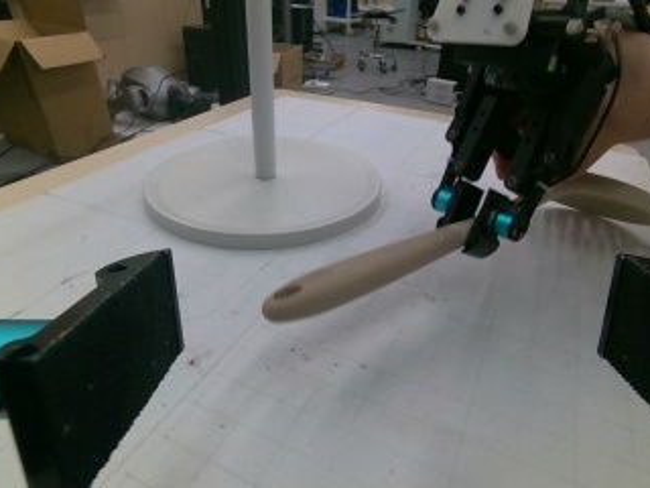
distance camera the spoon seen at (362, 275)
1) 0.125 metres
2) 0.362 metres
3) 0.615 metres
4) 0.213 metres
4)
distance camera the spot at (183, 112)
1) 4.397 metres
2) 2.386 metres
2)
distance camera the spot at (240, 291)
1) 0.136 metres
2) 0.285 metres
2)
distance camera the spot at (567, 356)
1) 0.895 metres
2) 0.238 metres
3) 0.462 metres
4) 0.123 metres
2)
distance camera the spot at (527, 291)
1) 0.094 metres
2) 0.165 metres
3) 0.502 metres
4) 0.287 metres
4)
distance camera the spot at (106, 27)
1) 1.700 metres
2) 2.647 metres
2)
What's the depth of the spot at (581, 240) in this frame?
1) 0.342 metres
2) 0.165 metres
1)
